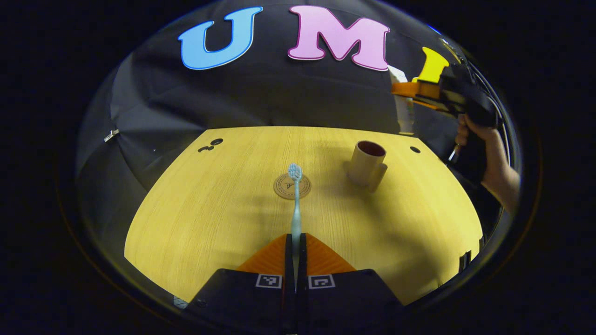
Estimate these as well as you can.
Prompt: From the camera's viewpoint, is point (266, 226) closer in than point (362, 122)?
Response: yes

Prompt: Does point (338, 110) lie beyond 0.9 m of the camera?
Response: no

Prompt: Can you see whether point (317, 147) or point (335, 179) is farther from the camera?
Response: Point (317, 147) is the farther one.

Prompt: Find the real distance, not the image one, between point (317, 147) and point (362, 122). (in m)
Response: 0.276 m

